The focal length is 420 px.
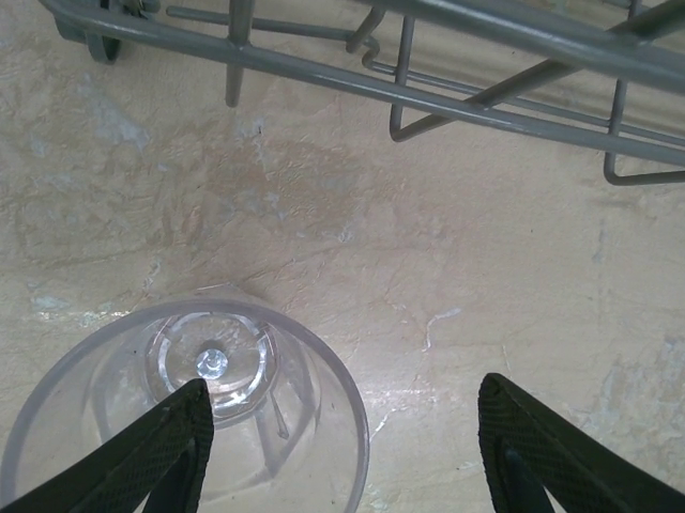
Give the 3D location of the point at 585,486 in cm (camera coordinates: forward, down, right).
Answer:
(5.9, 3.3, 3.5)

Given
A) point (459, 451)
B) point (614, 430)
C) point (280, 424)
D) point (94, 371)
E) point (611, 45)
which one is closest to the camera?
point (611, 45)

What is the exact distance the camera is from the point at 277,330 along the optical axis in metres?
0.192

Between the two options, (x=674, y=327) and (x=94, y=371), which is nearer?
(x=94, y=371)

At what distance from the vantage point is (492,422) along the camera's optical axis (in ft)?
0.294

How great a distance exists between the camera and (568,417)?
9.45 inches

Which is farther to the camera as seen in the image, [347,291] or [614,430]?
[614,430]

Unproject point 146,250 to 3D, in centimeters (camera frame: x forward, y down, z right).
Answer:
(17.5, -0.1, -8.1)

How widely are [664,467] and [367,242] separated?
0.809 feet

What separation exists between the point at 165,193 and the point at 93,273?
0.143 feet

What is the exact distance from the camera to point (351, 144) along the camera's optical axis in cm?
19.4

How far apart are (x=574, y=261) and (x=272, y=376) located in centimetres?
17.5

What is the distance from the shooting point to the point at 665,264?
0.250 metres

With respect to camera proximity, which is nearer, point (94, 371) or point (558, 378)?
point (94, 371)

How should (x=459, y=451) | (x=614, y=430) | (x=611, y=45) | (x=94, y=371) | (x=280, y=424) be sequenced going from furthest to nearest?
(x=614, y=430)
(x=459, y=451)
(x=280, y=424)
(x=94, y=371)
(x=611, y=45)

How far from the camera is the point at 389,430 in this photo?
0.211 m

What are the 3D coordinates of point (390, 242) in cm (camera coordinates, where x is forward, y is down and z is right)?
(20.3, -0.6, 2.5)

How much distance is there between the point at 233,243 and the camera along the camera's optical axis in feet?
0.604

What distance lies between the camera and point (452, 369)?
217 millimetres

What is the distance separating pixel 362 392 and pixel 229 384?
2.52 inches

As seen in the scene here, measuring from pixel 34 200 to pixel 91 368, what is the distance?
71mm

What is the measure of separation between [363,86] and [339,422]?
162mm

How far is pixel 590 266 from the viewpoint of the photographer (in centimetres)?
23.5
